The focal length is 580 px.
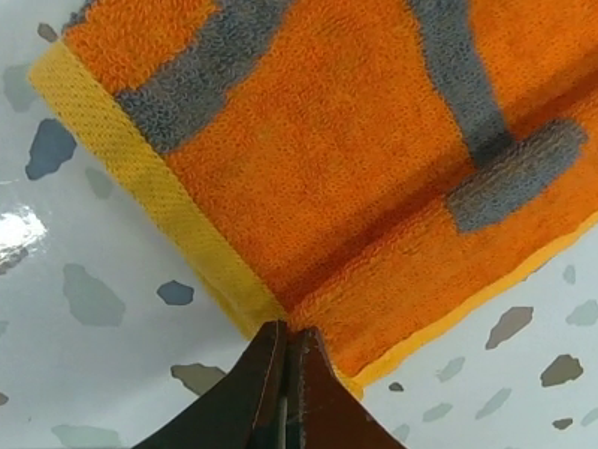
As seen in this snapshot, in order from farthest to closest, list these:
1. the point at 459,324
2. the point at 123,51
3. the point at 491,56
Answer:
the point at 459,324 > the point at 491,56 > the point at 123,51

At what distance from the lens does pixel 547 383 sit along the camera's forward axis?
21.7 centimetres

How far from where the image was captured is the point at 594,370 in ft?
0.730

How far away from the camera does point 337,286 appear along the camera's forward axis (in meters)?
0.151

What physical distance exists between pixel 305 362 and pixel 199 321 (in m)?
0.061

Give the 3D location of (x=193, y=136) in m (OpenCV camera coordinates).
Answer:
(-0.024, -0.020, 0.135)

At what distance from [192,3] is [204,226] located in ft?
0.167

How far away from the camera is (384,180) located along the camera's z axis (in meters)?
0.152

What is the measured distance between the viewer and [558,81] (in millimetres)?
153

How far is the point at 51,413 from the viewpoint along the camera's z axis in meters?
0.163

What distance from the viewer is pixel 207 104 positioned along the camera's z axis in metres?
0.133

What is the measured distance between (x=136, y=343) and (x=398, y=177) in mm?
85

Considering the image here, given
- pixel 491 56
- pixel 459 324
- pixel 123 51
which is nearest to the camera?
pixel 123 51

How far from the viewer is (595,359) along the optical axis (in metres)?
0.220

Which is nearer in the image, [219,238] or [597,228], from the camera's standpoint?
[219,238]

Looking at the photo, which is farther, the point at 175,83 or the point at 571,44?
the point at 571,44

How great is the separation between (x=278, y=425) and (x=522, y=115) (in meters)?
0.110

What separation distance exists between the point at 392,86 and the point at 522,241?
6.0cm

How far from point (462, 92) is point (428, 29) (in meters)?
0.019

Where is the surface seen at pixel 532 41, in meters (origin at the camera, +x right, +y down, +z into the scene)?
(0.060, -0.047, 0.147)

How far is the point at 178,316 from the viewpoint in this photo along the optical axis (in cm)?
16.2

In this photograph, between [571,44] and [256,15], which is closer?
[256,15]

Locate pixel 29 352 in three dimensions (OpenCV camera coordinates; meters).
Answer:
(-0.071, 0.034, 0.154)
